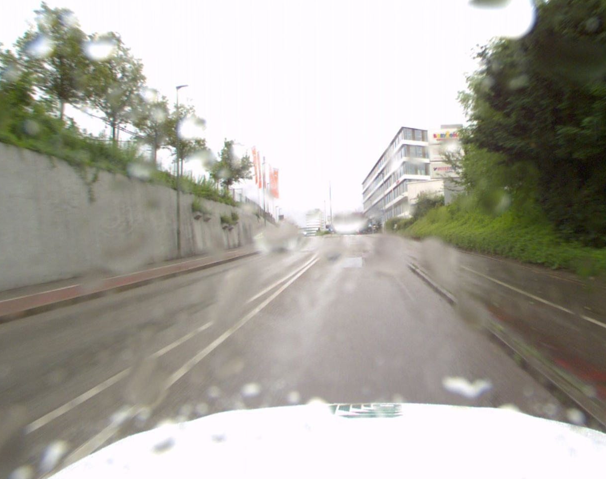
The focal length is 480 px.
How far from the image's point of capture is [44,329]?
8937 millimetres

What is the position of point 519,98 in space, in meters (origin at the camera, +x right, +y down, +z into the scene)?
(5.21, -3.33, 10.95)

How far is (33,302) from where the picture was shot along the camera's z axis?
38.4ft

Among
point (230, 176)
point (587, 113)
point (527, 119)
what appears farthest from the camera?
point (230, 176)

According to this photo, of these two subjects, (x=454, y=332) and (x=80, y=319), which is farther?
(x=80, y=319)

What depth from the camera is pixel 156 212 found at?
21.9 metres

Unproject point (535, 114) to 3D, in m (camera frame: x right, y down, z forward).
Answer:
(5.62, -2.98, 11.01)

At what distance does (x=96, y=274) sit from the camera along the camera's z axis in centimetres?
1661

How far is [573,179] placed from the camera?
10299 mm

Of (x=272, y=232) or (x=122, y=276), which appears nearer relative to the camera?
(x=122, y=276)

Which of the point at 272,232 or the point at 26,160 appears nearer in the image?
the point at 26,160

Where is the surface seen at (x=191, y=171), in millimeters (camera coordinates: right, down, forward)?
(-5898, -3687, 26978)

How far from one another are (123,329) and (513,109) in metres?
8.80

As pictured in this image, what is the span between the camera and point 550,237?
1212cm

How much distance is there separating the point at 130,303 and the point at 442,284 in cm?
704

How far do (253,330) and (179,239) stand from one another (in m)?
16.9

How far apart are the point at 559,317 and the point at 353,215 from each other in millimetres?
57745

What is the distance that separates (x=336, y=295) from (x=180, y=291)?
459 centimetres

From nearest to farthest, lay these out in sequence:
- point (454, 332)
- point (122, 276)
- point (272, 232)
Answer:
1. point (454, 332)
2. point (122, 276)
3. point (272, 232)

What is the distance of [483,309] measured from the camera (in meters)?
7.15

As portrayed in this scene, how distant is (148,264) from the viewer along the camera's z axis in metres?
20.4

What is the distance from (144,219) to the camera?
20638 mm

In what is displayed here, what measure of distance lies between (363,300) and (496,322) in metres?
3.53
